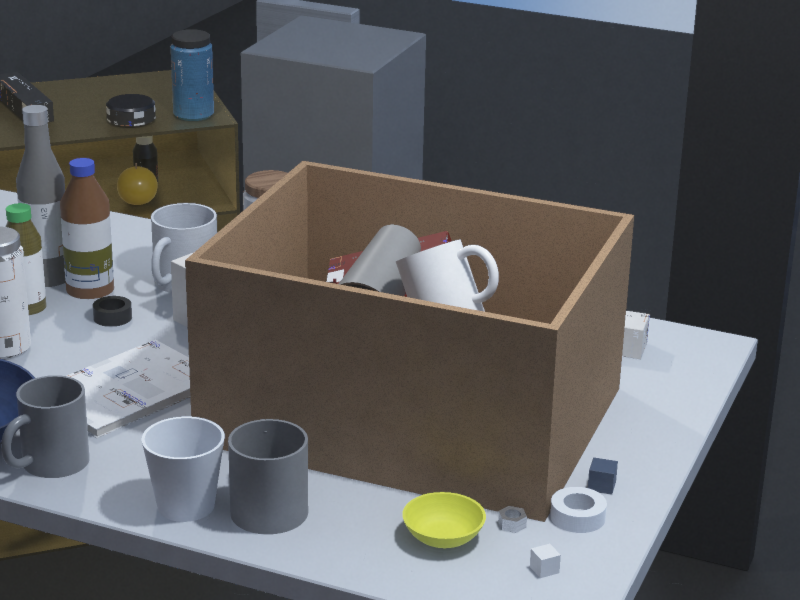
From where this photo was taken, how far away is the mug seen at (268, 482), in m?
1.71 m

Which of these two is further from the camera: the book seen at (133, 386), the cup seen at (184, 466)?
the book

How far does the camera sit from the nut seen at (512, 519), in m?
1.75 m

Looking at this photo, what's the depth of the point at (354, 376), in m?
1.78 m

